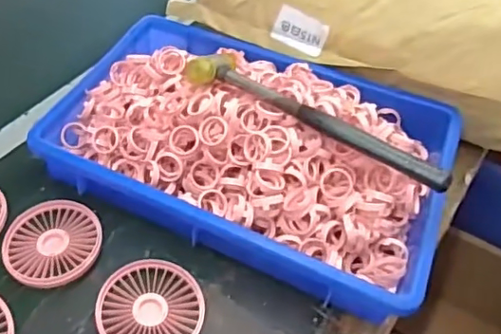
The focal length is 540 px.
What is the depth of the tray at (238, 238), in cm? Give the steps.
Edge pixels: (41, 116), (436, 250)
Physical span ~ 40.8 cm
Apparent span = sqrt((436 - 41)**2 + (250 - 116)**2) = 417 px
Distance from the camera = focal length * physical span / apparent span = 540 * 40.8 / 417 = 52.8 cm
